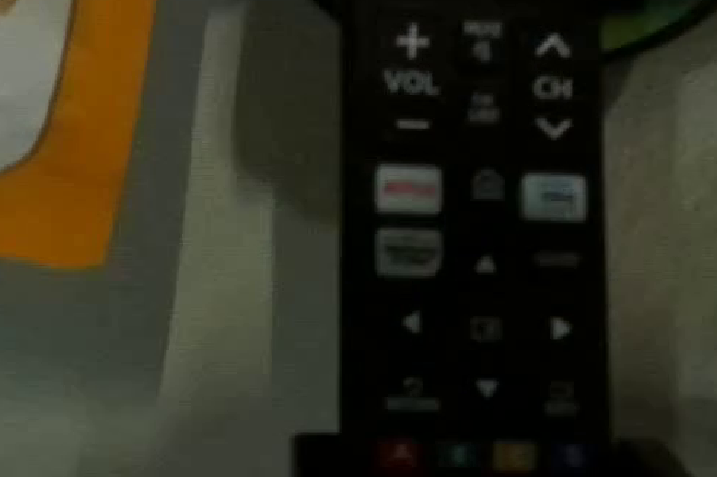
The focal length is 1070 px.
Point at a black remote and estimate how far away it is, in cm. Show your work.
Position in the image: (476, 278)
Endpoints: (342, 266), (604, 262)
Size in pixels = sqrt((604 - 342)^2 + (266 - 262)^2) = 262 px
Real size: about 4.1 cm
Depth = focal length * real size / size in pixels = 1070 * 4.1 / 262 = 16.7 cm
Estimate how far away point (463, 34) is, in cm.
16.8
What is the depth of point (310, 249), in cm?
35.8
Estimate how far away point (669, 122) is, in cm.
24.5
